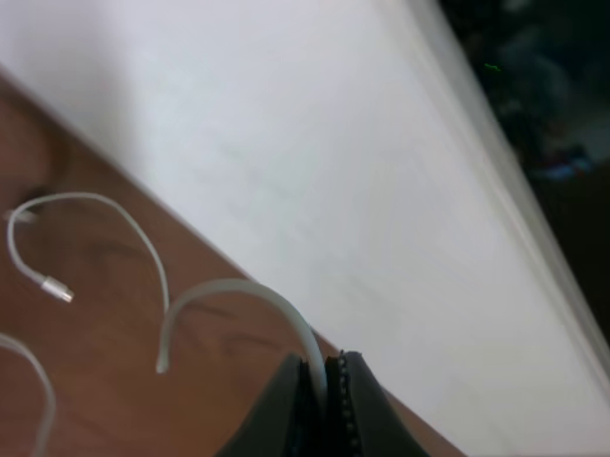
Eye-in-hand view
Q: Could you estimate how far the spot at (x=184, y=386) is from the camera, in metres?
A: I'd say 0.481m.
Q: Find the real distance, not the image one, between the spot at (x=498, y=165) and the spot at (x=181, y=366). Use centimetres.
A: I'd say 41.4cm.
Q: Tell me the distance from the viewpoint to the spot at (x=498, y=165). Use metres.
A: Somewhere near 0.407m.
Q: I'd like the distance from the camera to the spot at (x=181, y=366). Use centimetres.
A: That's 48.6cm.
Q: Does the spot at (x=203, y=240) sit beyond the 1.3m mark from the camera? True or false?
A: false
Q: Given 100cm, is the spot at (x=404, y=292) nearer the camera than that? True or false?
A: true
